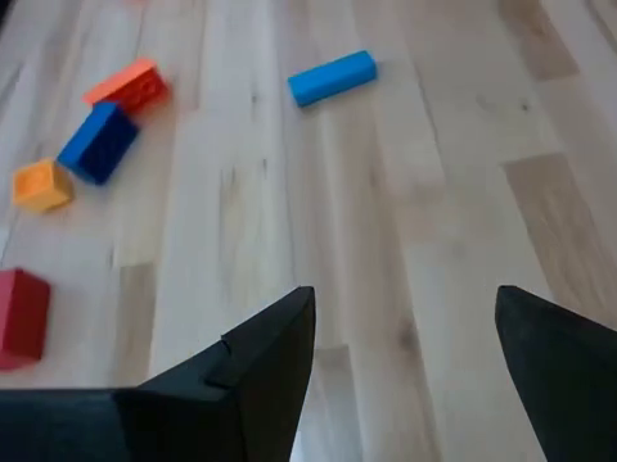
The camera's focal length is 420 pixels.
1. To crop the small orange block @ (x=44, y=191) out of the photo while keeping the blue bar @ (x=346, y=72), which edge should you trim from: bottom or top?
Bottom
2. Going left to right through the image, is the blue bar the first of the red block @ (x=4, y=334) and the blue bar you would count?
No
3. In the horizontal range covered by the blue bar and the red block @ (x=4, y=334), is the blue bar at the left or right end?
Right
4. Which direction, right or left, would a camera pan that heads away from the small orange block @ (x=44, y=191)?
Right
5. Which has less clearance from the photo's bottom edge, the small orange block @ (x=44, y=191) or the red block @ (x=4, y=334)?
The red block
